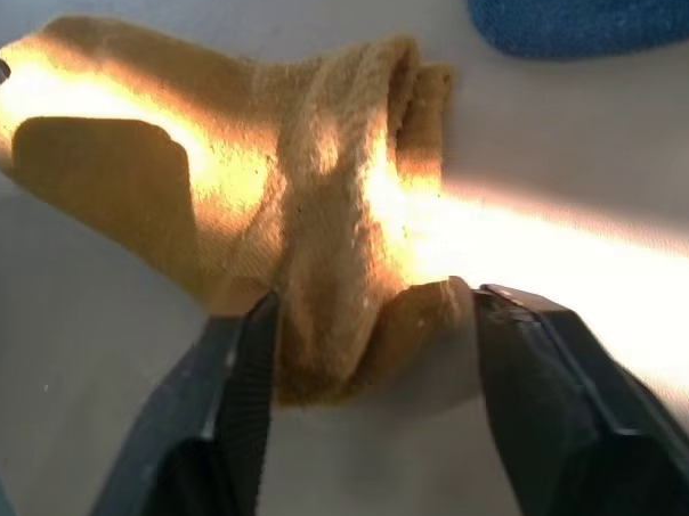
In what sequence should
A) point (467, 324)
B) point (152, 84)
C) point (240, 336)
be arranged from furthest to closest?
point (152, 84), point (467, 324), point (240, 336)

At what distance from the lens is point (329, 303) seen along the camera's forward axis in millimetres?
96

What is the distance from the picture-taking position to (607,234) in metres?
0.099

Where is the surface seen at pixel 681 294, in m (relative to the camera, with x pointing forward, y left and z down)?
(0.091, -0.068, 0.007)

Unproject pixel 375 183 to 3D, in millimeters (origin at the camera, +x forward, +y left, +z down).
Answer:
(97, -7, -16)

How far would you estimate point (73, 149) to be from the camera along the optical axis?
14.5 cm

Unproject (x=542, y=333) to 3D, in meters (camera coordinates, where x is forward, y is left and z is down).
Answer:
(0.071, -0.031, 0.012)

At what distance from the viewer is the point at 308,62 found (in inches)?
4.87

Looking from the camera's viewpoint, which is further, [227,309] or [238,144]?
[238,144]

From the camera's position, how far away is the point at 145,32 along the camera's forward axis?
6.02 inches

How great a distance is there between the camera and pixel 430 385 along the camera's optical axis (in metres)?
0.096

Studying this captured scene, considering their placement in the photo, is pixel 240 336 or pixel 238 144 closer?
pixel 240 336

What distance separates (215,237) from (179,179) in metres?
0.025

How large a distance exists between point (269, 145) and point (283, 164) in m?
0.010

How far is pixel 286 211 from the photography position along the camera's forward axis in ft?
0.356

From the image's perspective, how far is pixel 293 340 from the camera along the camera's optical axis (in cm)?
9.6

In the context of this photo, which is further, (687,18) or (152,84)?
(152,84)

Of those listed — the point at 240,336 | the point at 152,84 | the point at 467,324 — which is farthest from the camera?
the point at 152,84

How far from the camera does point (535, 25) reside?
0.361 feet

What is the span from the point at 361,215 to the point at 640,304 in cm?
6.0

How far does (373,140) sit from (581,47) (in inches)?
2.21

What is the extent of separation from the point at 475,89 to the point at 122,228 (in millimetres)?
116

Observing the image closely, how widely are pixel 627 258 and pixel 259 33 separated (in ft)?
0.489
